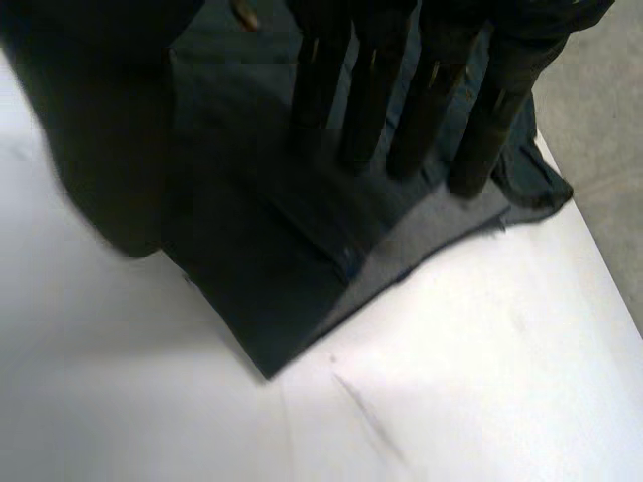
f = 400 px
The picture puts the surface at (x=439, y=299) at a depth of 20.7 cm.
The range from the camera to the surface at (x=555, y=417) is 23.7 cm.
Straight-line distance, the surface at (x=519, y=448) to the surface at (x=379, y=455): 10.4 cm.
In the comparison between the surface at (x=500, y=424) and the surface at (x=601, y=228), the closer to the camera is the surface at (x=500, y=424).
